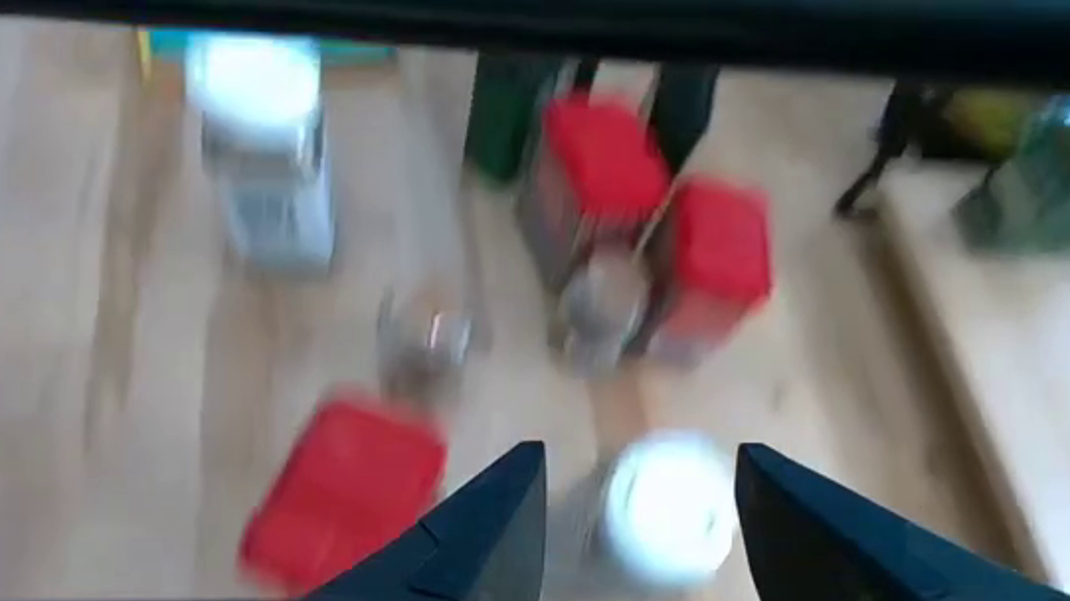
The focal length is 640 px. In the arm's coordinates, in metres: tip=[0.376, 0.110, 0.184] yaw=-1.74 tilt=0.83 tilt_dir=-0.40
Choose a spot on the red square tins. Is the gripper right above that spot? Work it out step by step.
Red square tins: at (347, 485)
Spot straight below the gripper: (495, 586)
Gap right in the picture: about -0.060 m
Gap up in the picture: about 0.021 m
Picture right, in the arm's axes = (cos(yaw), sin(yaw)) = (cos(-1.74), sin(-1.74)) = (-0.168, -0.986)
Picture up, in the arm's axes = (-sin(yaw), cos(yaw)) = (0.986, -0.168)
Move = gap right * picture right + gap up * picture up = -0.060 * (-0.168, -0.986) + 0.021 * (0.986, -0.168) = (0.031, 0.056) m
New position = tip + move = (0.376, 0.110) + (0.031, 0.056) = (0.407, 0.166) m
Distance to move = sqrt(0.031^2 + 0.056^2) = 0.064 m
Lined up (within 0.02 m)? 0.064 >= 0.02, so no
